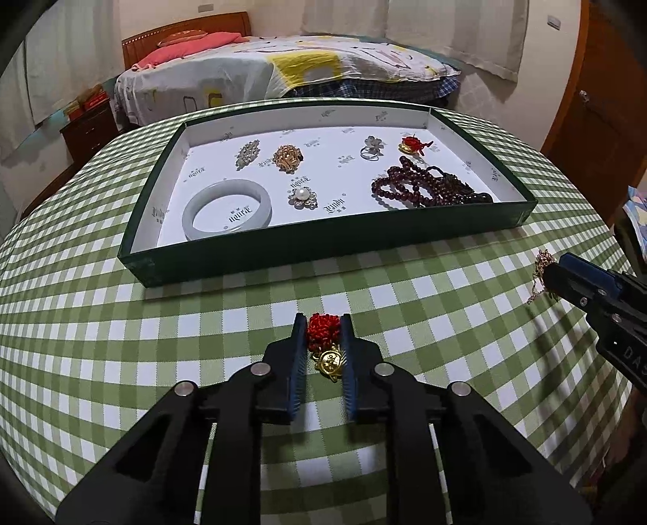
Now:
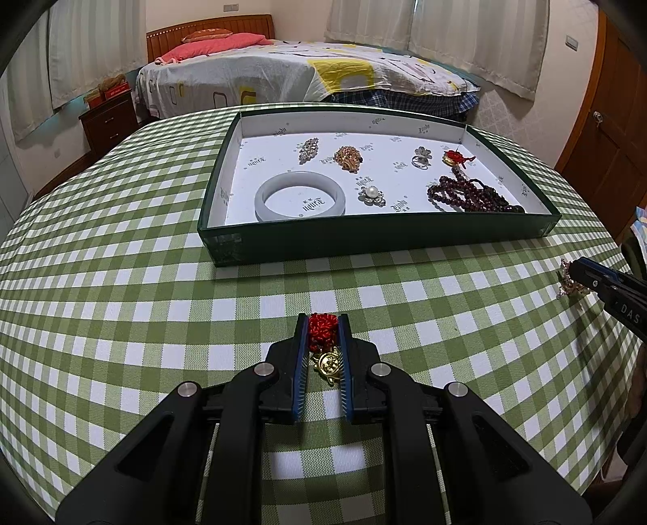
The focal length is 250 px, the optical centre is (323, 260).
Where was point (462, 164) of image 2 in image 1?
[420, 150]
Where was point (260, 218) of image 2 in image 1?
[187, 236]
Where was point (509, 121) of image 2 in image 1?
[492, 104]
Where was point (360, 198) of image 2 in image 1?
[290, 202]
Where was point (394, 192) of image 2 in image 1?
[331, 192]
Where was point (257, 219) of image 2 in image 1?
[184, 237]
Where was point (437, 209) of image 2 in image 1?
[380, 206]
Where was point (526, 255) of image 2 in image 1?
[493, 250]
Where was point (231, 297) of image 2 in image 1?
[157, 316]
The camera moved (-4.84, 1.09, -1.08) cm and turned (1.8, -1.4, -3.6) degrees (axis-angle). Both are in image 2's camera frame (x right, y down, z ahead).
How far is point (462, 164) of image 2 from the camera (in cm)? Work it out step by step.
Same point in image 1: (420, 150)
Lens distortion: too large to triangulate
Depth ≈ 26.3 cm
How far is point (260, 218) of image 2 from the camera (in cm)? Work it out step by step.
Same point in image 1: (187, 236)
Lens distortion: too large to triangulate
Depth ≈ 17.4 cm
